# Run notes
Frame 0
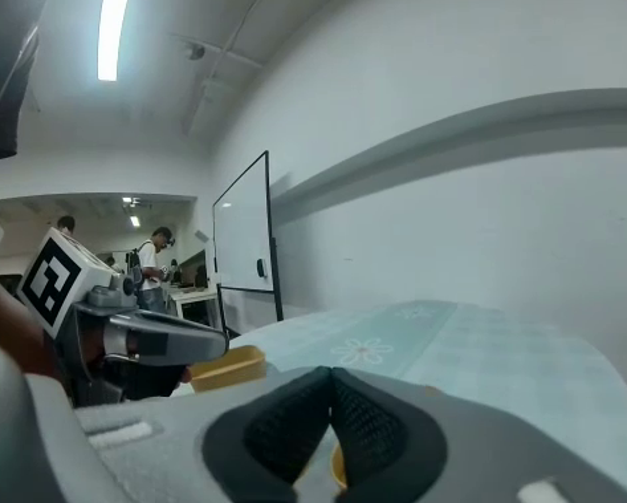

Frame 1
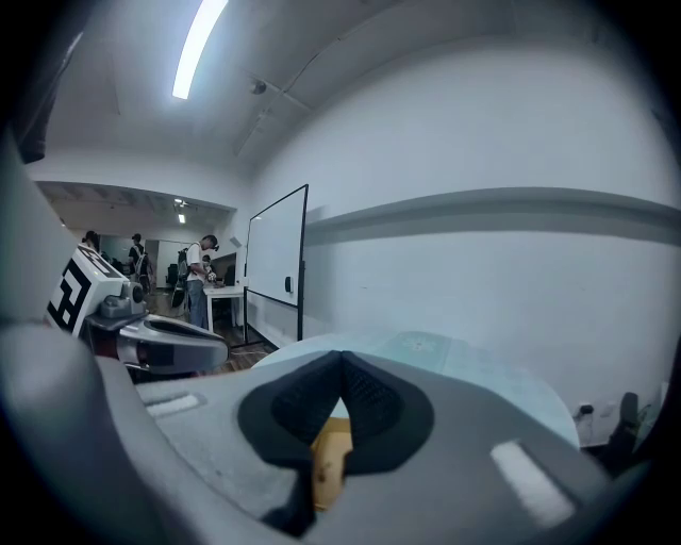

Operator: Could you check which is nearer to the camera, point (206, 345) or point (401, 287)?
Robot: Point (206, 345).
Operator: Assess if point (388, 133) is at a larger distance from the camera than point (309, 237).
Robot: No.
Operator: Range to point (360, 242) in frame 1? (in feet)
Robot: 3.8ft.
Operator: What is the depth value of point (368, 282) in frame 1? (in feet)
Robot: 3.6ft.
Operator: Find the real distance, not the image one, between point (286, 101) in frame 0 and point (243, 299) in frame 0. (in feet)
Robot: 6.9ft.
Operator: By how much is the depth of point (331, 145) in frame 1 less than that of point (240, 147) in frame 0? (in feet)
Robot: 2.7ft.
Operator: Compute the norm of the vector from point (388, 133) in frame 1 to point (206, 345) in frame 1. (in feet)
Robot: 4.3ft.
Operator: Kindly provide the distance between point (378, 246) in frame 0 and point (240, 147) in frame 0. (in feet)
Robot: 6.2ft.
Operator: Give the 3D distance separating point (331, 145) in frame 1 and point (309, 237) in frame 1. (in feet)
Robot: 3.0ft.
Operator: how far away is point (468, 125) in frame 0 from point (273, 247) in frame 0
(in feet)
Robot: 3.8ft.
